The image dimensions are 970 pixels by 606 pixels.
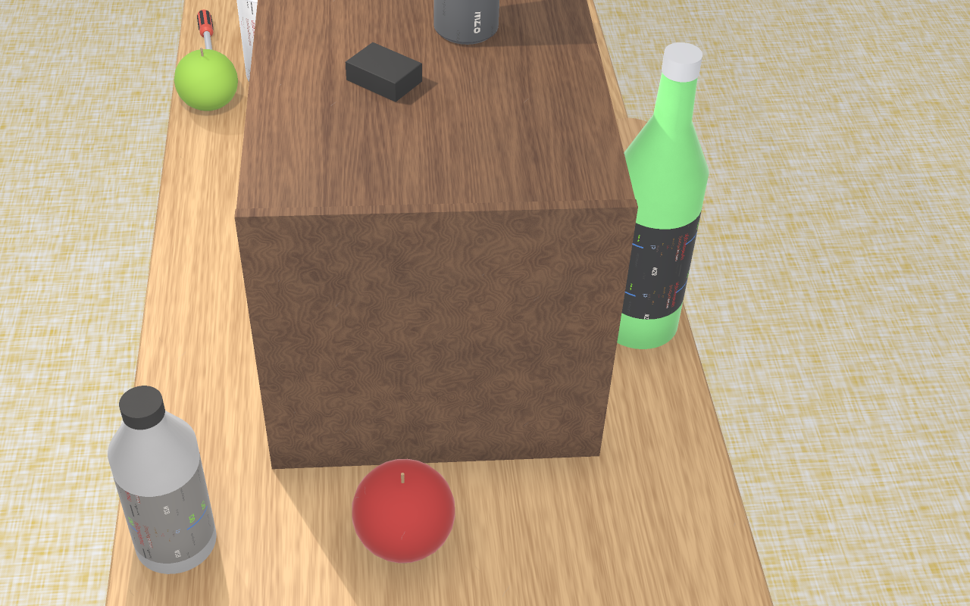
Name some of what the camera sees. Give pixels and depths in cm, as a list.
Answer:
- screwdriver (205, 26): 149.1 cm
- bottle (664, 204): 103.7 cm

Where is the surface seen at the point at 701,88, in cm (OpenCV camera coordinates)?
(45.9, -45.6, 264.0)

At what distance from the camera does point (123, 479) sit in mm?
896

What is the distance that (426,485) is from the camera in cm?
95.5

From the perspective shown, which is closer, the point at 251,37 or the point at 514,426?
the point at 514,426

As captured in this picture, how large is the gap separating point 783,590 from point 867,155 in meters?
1.062

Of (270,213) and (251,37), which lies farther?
(251,37)

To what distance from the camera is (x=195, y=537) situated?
960mm

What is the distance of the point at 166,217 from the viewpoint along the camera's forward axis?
127.2 cm

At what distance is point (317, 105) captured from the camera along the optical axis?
944 millimetres

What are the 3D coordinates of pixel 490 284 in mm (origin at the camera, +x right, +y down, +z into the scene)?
(4, -14, 915)

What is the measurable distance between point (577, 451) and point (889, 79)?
1.905 m

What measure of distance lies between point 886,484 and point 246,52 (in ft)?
3.830

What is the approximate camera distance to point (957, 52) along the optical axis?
2.766 metres

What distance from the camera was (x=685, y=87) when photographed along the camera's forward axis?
982mm

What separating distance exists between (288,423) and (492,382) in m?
0.170

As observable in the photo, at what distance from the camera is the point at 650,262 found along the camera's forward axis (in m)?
1.084

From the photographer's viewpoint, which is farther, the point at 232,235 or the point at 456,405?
the point at 232,235
